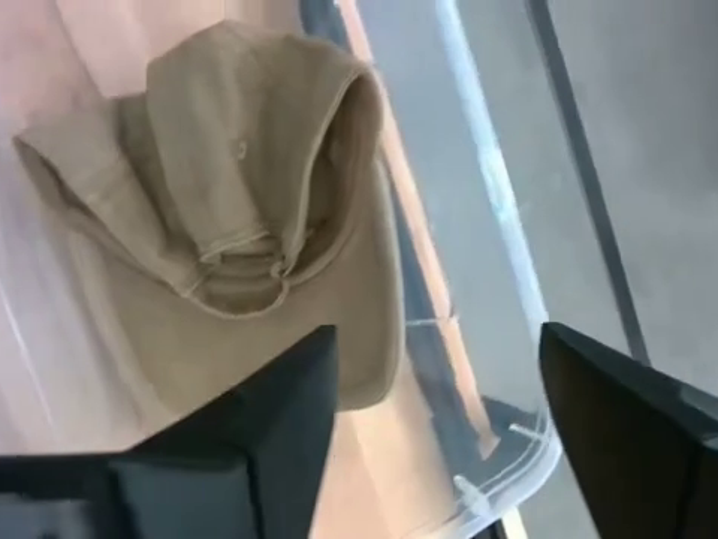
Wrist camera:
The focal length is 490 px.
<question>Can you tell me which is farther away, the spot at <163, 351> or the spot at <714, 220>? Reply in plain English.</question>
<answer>The spot at <714, 220> is farther.</answer>
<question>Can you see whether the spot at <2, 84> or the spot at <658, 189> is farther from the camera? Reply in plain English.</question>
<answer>the spot at <658, 189></answer>
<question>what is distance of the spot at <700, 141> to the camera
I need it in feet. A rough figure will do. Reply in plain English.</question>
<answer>5 ft from the camera.</answer>
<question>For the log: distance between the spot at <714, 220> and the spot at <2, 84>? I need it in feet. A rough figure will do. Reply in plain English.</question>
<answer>6 ft or so.</answer>
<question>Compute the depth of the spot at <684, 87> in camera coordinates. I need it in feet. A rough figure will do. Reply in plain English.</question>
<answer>5 ft, roughly.</answer>
